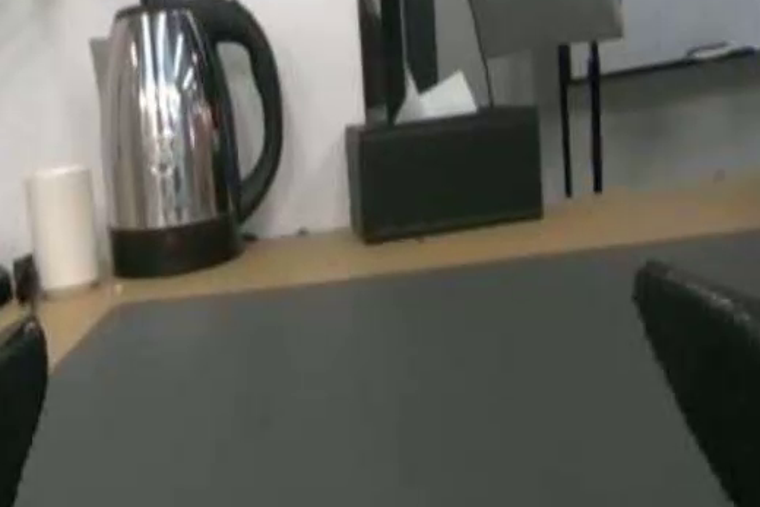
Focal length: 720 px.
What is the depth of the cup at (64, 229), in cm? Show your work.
Physical span: about 6.2 cm
Edge pixels: (31, 233), (93, 226)
Apparent span = sqrt((93 - 31)^2 + (233 - 226)^2) = 62 px
Depth = focal length * physical span / apparent span = 720 * 6.2 / 62 = 72.0 cm
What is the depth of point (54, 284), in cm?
72.1
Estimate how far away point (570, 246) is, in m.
0.620
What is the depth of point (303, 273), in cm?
66.5
